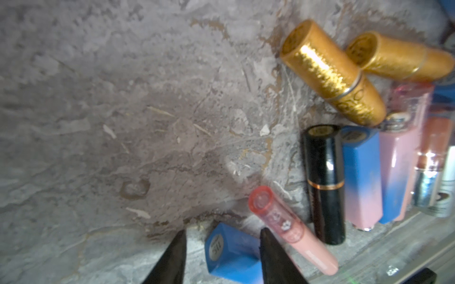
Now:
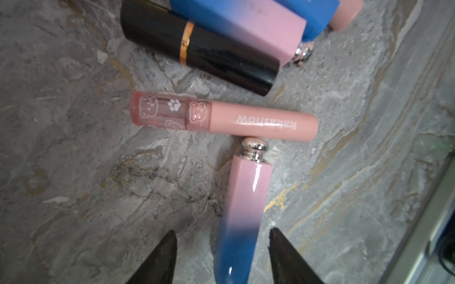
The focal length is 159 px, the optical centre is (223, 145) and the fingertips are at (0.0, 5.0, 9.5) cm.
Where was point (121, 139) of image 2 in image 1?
[226, 196]
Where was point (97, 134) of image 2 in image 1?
[214, 183]
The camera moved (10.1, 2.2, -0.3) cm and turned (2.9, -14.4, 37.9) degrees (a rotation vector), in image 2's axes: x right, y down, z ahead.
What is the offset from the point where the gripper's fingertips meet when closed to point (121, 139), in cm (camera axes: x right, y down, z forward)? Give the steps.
Match in image 1: (226, 196)
Lens distortion: small
Without the rotation = (226, 196) rotated by (-2.9, 14.4, -37.9) degrees = (301, 181)
Shift in x = 301 − 121 = 180 px
Pixels from centre = 301 − 223 = 78 px
Depth = (focal length × move right − pixels from centre × move ahead) ÷ shift = (159 × 10.1 − 78 × (-0.3)) ÷ 180 = (1605.9 − (-23.4)) ÷ 180 = 1629.3 ÷ 180 = 9.1 cm
Right of the camera = (x − centre x) × depth ÷ focal length = (121 − 223) × 9.1 ÷ 159 = -5.8 cm
Down from the camera = (y − centre y) × depth ÷ focal length = (139 − 145) × 9.1 ÷ 159 = -0.3 cm
Offset = (right, down, depth) − fingertips = (-5.8, -0.3, 9.1) − (0.0, 5.0, 9.5) = (-5.8, -5.3, -0.4) cm
Between the fingers? no
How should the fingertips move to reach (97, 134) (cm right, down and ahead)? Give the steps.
Match in image 1: (214, 183)
Lens distortion: small
Without the rotation = (214, 183) rotated by (-2.9, 14.4, -37.9) degrees = (281, 177)
Shift in x = 281 − 97 = 184 px
Pixels from centre = 281 − 223 = 58 px
Depth = (focal length × move right − pixels from centre × move ahead) ÷ shift = (159 × 10.1 − 58 × (-0.3)) ÷ 184 = (1605.9 − (-17.4)) ÷ 184 = 1623.3 ÷ 184 = 8.8 cm
Right of the camera = (x − centre x) × depth ÷ focal length = (97 − 223) × 8.8 ÷ 159 = -7.0 cm
Down from the camera = (y − centre y) × depth ÷ focal length = (134 − 145) × 8.8 ÷ 159 = -0.6 cm
Offset = (right, down, depth) − fingertips = (-7.0, -0.6, 8.8) − (0.0, 5.0, 9.5) = (-7.0, -5.6, -0.7) cm
Between the fingers? no
